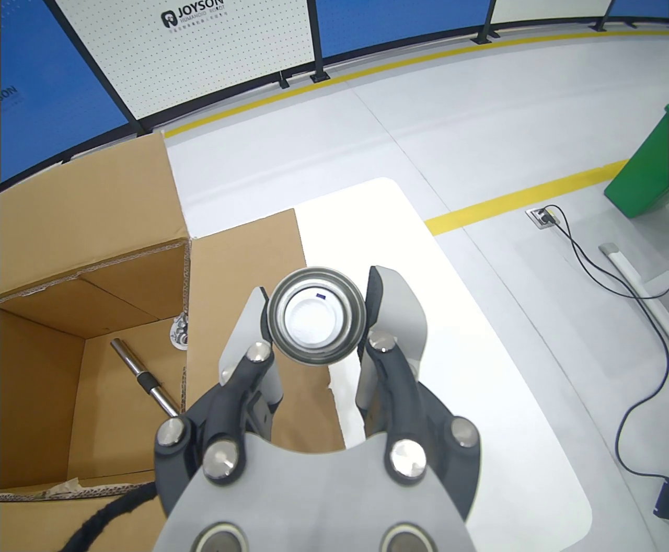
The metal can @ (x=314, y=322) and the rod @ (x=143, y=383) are 37.9 centimetres apart.
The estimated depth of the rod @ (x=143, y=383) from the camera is 35.0 centimetres.
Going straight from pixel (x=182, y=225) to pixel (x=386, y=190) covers 35.6 centimetres.
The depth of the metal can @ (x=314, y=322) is 9.8 centimetres.
